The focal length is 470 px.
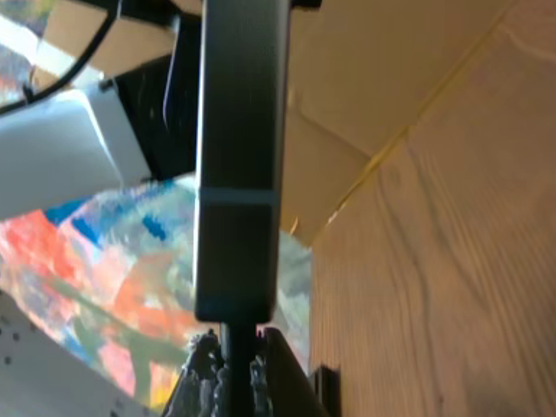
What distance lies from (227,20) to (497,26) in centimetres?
73.1

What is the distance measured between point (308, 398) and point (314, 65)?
721mm

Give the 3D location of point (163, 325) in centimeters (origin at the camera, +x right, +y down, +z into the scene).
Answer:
(-26.3, 26.8, 105.7)

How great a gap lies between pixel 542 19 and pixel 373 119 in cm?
26.4

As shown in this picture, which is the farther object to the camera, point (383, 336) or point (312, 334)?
point (312, 334)

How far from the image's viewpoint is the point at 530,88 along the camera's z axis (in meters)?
0.526

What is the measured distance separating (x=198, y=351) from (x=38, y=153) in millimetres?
184

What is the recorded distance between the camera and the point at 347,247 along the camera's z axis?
737mm

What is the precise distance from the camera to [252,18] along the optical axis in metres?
0.063

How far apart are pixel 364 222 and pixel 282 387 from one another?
0.667 meters

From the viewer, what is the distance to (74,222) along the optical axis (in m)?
0.945

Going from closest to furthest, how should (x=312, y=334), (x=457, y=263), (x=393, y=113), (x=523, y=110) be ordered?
1. (x=457, y=263)
2. (x=523, y=110)
3. (x=312, y=334)
4. (x=393, y=113)

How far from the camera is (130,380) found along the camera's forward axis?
115.3 cm

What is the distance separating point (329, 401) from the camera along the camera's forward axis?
0.520 metres

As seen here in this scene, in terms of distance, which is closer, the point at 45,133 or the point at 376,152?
the point at 45,133

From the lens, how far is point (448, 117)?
66.7cm

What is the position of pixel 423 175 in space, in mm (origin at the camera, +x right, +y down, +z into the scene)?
(189, -44, 639)

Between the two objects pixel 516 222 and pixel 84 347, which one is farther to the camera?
pixel 84 347

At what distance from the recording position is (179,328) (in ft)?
3.466

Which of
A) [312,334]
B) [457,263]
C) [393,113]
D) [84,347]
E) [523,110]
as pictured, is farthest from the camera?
[84,347]

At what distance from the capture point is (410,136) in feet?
2.433

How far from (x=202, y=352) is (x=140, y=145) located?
154mm

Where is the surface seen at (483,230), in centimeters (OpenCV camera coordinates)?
(19.3, 2.0, 46.7)
